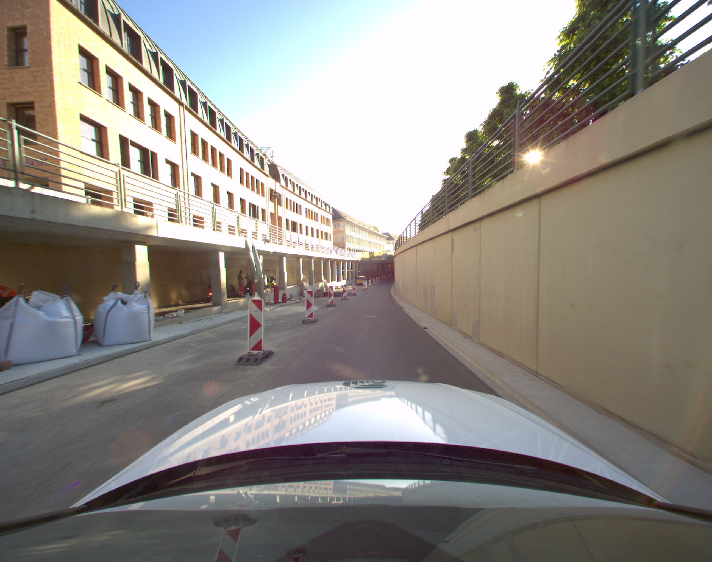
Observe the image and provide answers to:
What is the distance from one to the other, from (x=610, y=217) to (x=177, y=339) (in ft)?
28.3

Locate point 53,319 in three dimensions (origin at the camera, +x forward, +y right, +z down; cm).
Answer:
(490, -565, 72)

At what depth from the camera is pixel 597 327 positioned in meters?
2.86

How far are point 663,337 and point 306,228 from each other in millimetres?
58528

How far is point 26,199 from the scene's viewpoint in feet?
15.5

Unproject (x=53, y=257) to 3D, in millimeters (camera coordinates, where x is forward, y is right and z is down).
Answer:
(8910, -10293, -728)

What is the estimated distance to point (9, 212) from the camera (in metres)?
4.53

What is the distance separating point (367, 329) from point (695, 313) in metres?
6.79

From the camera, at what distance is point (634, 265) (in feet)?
8.09

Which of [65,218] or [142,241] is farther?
[142,241]

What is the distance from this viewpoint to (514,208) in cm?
443

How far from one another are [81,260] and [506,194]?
13.8 meters

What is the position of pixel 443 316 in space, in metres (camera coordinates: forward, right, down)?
(8.69, 2.69, 1.20)

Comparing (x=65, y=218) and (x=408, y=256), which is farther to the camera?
(x=408, y=256)

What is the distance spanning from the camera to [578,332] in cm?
313

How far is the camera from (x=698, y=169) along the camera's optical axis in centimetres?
198

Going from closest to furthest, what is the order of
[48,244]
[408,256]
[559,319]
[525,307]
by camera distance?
1. [559,319]
2. [525,307]
3. [48,244]
4. [408,256]

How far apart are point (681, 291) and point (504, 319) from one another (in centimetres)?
277

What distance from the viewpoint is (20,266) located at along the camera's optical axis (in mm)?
8054

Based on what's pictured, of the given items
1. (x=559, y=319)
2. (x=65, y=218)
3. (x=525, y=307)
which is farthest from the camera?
(x=65, y=218)

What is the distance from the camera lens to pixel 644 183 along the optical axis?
7.80 feet

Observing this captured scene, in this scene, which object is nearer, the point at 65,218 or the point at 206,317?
the point at 65,218

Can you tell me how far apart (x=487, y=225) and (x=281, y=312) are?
9.72 metres
